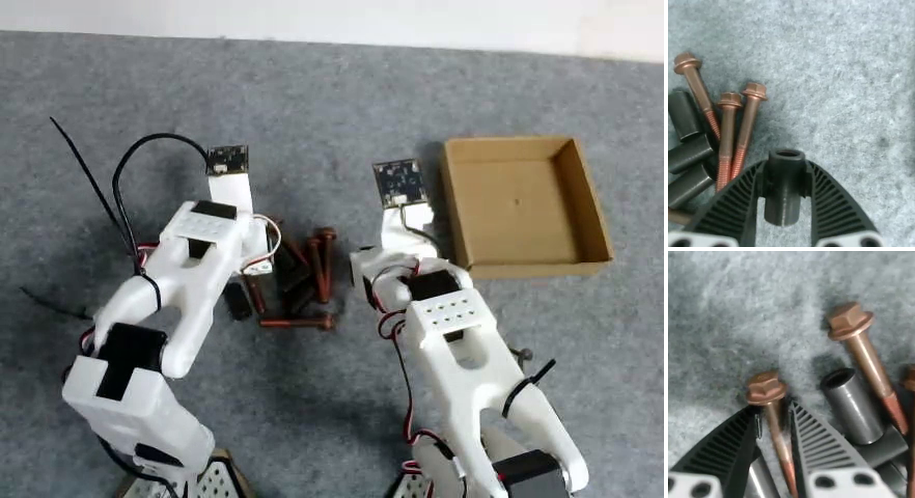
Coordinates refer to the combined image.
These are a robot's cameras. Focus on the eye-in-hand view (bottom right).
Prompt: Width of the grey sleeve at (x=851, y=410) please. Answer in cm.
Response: 1.9cm

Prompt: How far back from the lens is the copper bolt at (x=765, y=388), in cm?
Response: 11.1cm

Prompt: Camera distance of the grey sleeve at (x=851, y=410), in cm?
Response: 11.2cm

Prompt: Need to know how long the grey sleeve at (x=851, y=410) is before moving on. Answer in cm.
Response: 4.0cm

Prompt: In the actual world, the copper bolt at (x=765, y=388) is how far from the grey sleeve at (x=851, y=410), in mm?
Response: 43mm

